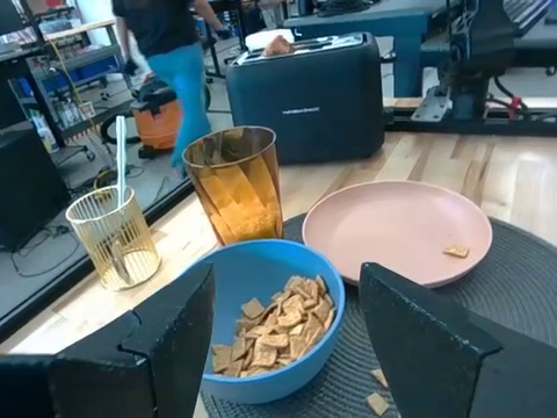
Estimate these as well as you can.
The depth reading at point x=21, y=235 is 88.9 in.
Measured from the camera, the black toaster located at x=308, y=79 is 22.2 in away.
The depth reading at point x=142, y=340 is 2.4 in.
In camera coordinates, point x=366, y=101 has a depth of 22.5 in.
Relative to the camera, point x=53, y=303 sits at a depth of 17.3 in.
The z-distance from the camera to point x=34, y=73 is 122.7 in.
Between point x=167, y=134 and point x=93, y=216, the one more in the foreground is point x=93, y=216.
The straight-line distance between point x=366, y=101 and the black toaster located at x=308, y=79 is 3.7 in.
